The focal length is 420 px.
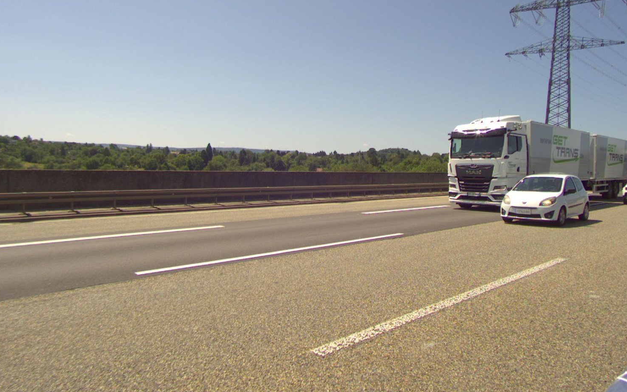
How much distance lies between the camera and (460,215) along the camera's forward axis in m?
15.0

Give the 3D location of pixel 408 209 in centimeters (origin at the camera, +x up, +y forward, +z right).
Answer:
(-51, 1685, 375)

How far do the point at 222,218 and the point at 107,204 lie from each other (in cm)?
479

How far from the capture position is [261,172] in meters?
19.5

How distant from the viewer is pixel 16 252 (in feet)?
24.7

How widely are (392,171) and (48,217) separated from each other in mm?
19255

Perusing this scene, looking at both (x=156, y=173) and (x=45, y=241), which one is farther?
(x=156, y=173)

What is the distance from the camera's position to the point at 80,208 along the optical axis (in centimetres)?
1407

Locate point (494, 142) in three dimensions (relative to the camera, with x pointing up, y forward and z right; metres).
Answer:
(2.28, 18.65, 7.90)

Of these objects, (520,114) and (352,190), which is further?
(352,190)

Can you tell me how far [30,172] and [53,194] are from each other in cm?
145

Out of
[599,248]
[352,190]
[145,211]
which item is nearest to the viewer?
[599,248]

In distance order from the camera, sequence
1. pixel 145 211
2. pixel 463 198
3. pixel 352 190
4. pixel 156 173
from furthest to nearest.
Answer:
pixel 352 190 → pixel 463 198 → pixel 156 173 → pixel 145 211

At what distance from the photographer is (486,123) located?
693 inches

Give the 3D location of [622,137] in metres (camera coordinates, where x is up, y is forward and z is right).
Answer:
(3.53, 26.75, 19.04)

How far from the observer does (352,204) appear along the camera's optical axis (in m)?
19.6

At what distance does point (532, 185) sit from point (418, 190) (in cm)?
1388

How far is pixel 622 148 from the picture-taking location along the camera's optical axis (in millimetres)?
26847

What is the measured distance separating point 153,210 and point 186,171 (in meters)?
2.76

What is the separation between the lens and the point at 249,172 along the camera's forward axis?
62.2ft

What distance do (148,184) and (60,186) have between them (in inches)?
118

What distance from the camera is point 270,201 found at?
61.1ft

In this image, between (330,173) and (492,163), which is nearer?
(492,163)
